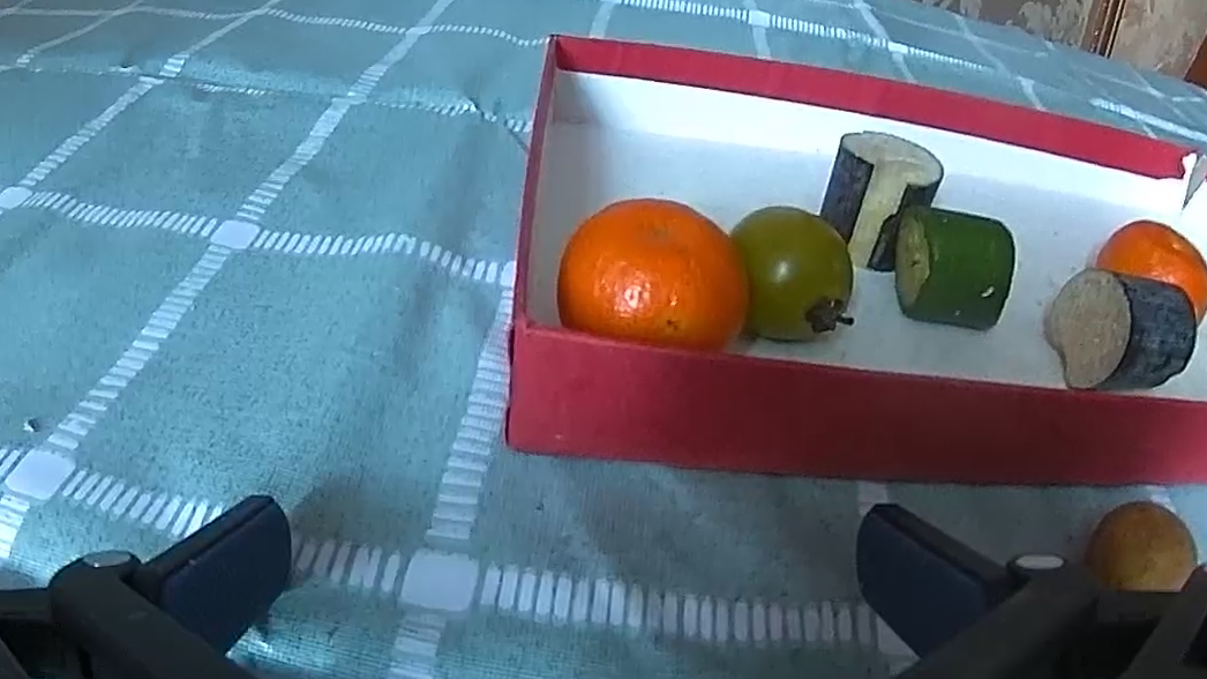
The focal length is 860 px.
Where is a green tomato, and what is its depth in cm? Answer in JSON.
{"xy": [801, 275], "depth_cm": 20.6}
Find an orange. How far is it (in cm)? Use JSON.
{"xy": [646, 270], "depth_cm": 18.4}
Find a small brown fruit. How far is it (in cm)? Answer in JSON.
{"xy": [1140, 546], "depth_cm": 14.7}
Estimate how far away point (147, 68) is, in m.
0.340
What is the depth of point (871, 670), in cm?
14.2
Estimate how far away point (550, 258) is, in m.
0.242
